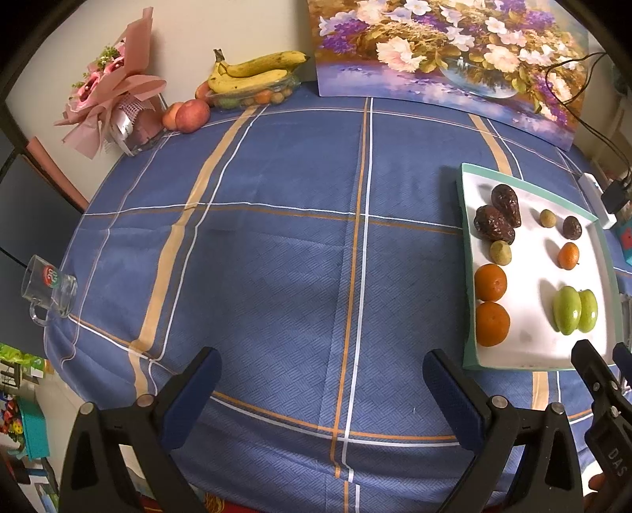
(1) Looking at this photo, is point (361, 422) or point (501, 208) farther from where the picture was taken? Answer in JSON.
Solution: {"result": "point (501, 208)"}
(2) Check whether the distance from the camera to point (271, 99) exceeds 27 centimeters. Answer in JSON.
Solution: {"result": true}
(3) Which has the larger distance to the camera, point (345, 447) or point (126, 311)? Answer in JSON.
Solution: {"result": "point (126, 311)"}
(4) what is distance of point (223, 311) to the camera
Report lengths in centimeters. Answer in JSON.
Solution: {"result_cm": 22.0}
(5) Estimate the distance between the camera and point (120, 369). Report lengths in centimeters. Answer in JSON.
Solution: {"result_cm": 20.4}
